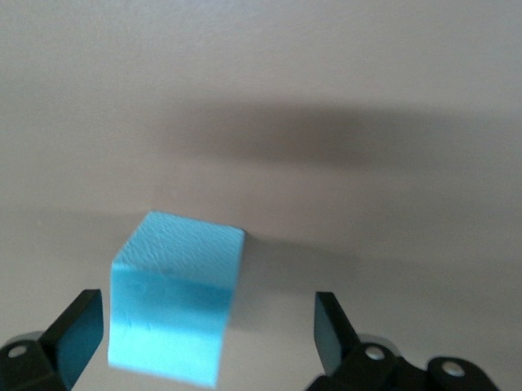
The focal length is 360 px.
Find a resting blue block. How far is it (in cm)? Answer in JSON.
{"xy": [174, 272], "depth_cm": 17.9}
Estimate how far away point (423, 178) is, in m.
0.209
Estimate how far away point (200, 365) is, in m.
0.191
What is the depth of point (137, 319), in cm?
18.6
